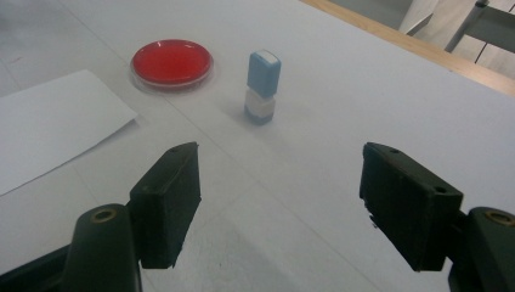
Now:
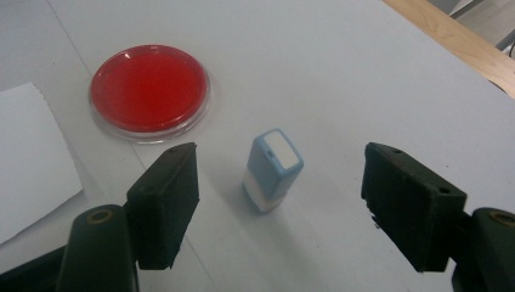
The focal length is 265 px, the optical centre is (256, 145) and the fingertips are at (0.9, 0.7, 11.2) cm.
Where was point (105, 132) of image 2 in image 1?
[144, 92]
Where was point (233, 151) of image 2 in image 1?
[235, 95]
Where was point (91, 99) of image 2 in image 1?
[133, 70]
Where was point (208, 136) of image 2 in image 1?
[216, 89]
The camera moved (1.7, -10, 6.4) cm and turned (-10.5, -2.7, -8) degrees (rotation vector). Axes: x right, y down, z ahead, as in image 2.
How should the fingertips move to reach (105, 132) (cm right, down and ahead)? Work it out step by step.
In image 1: (144, 92)
Lens distortion: small
With the camera's turn undone = (144, 92) rotated by (10.5, 2.7, 8) degrees = (164, 25)
Disparity in y = 25 − 132 = -107 px
Pixels from centre = 25 − 145 = -120 px
Depth = (focal length × move down − pixels from centre × move ahead) / disparity = (265 × (-10) − (-120) × 6.4) / (-107) = (-2650 − (-768)) / (-107) = -1882 / (-107) = 17.6 cm
Right of the camera ≈ -10.2 cm
Down from the camera ≈ -0.9 cm
Offset = (right, down, depth) − fingertips = (-10.2, -0.9, 17.6) − (0.9, 0.7, 11.2) = (-11.1, -1.6, 6.4) cm
Between the fingers? no
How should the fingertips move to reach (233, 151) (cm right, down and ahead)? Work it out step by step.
In image 1: (235, 95)
Lens distortion: small
With the camera's turn undone = (235, 95) rotated by (10.5, 2.7, 8) degrees = (258, 41)
Disparity in y = 41 − 151 = -110 px
Pixels from centre = 41 − 145 = -104 px
Depth = (focal length × move down − pixels from centre × move ahead) / disparity = (265 × (-10) − (-104) × 6.4) / (-110) = (-2650 − (-665.6)) / (-110) = -1984.4 / (-110) = 18.0 cm
Right of the camera = (x − centre x) × depth / focal length = (233 − 256) × 18.0 / 265 = -1.6 cm
Down from the camera = (y − centre y) × depth / focal length = (151 − 145) × 18.0 / 265 = 0.4 cm
Offset = (right, down, depth) − fingertips = (-1.6, 0.4, 18.0) − (0.9, 0.7, 11.2) = (-2.5, -0.3, 6.8) cm
Between the fingers? no
